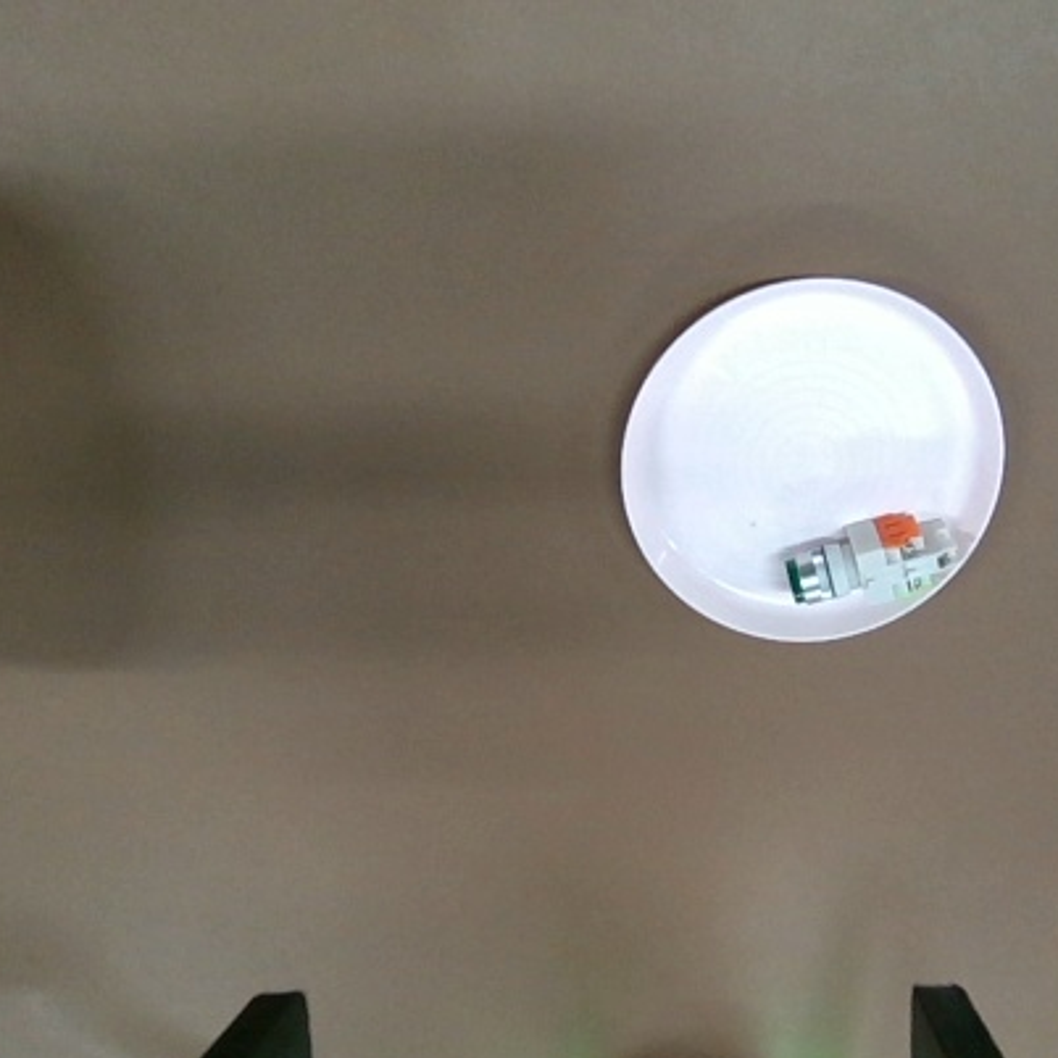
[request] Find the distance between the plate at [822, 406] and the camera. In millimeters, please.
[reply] I'd estimate 497 mm.
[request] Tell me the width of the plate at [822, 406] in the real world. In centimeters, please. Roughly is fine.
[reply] Maybe 19 cm.
